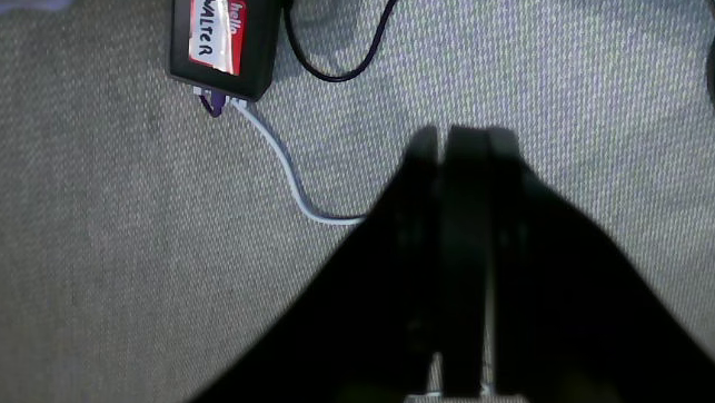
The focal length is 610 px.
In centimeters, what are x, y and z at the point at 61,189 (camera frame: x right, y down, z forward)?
(-19.4, -0.7, 45.6)

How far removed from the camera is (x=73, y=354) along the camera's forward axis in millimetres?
544

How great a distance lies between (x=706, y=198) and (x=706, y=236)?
3.4cm

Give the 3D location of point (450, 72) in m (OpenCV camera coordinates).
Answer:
(0.060, -0.081, 0.384)

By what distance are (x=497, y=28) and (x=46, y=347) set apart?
0.438 m

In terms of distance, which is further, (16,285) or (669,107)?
(16,285)

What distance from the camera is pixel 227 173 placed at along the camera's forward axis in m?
0.433

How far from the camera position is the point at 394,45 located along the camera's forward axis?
0.382 metres

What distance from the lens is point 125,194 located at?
45.1 centimetres

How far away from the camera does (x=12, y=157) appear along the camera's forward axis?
44.7 centimetres

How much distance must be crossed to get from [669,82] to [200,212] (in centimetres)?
32.7

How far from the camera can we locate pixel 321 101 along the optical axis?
0.407m

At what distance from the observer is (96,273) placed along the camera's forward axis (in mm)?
493

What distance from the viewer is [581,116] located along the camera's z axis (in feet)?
1.260

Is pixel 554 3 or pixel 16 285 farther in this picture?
pixel 16 285

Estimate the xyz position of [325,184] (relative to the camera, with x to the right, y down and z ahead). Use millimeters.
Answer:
(-20, -12, 438)

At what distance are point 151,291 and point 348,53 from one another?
0.795 feet

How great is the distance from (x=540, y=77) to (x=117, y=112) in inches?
10.53

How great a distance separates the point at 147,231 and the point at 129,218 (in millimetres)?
14

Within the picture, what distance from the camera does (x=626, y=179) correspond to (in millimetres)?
401
